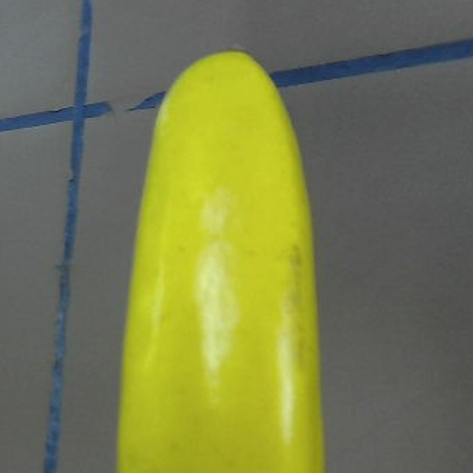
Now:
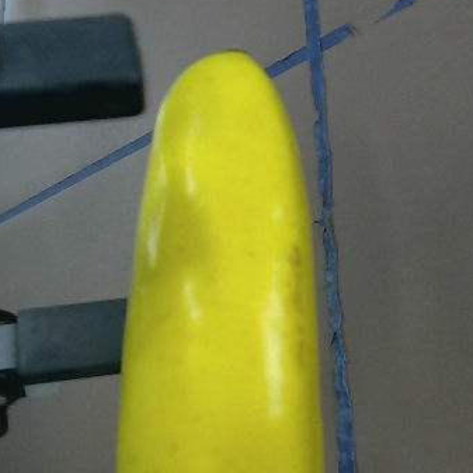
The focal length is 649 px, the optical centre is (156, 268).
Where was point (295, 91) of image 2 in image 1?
[58, 145]
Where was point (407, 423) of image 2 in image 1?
[93, 439]
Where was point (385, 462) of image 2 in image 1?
[74, 464]
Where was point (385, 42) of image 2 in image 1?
[130, 132]
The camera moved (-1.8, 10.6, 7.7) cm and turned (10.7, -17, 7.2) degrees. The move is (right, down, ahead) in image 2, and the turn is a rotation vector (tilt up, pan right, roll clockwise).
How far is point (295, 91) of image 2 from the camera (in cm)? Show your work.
Same point in image 1: (58, 145)
Lens distortion: small
With the camera's turn undone = (58, 145) rotated by (-10.7, 17, -7.2) degrees = (245, 269)
Shift in y = 269 - 91 = 178 px
Pixels from centre = 269 - 268 = 1 px
Depth = (focal length × move down - pixels from centre × move ahead) / shift = (649 × 10.6 - 1 × 7.7) / 178 = (6879.4 - 7.7) / 178 = 6871.7 / 178 = 38.6 cm
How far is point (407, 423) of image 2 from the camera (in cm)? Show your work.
Same point in image 1: (93, 439)
Lens distortion: small
With the camera's turn undone = (93, 439) rotated by (-10.7, 17, -7.2) degrees = (323, 577)
Shift in y = 577 - 423 = 154 px
Pixels from centre = 577 - 268 = 309 px
Depth = (focal length × move down - pixels from centre × move ahead) / shift = (649 × 10.6 - 309 × 7.7) / 154 = (6879.4 - 2379.3) / 154 = 4500.1 / 154 = 29.2 cm
